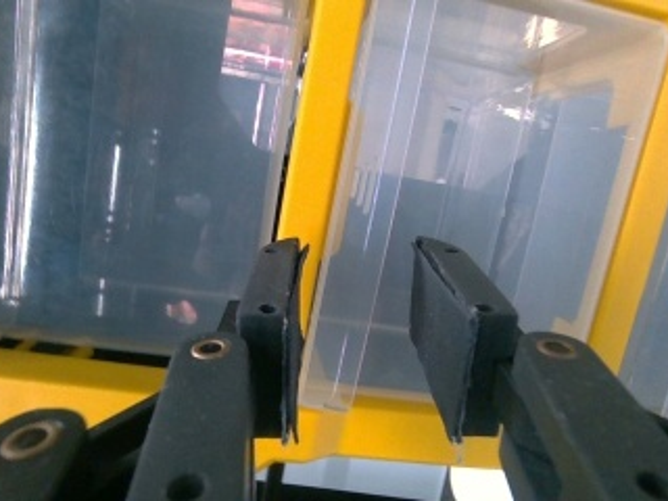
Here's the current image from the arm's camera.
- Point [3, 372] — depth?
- approx. 10.6 cm
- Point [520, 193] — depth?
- approx. 13.3 cm
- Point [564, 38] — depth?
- approx. 12.6 cm
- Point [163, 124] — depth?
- approx. 11.5 cm
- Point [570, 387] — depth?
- approx. 6.4 cm
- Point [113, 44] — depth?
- approx. 11.0 cm
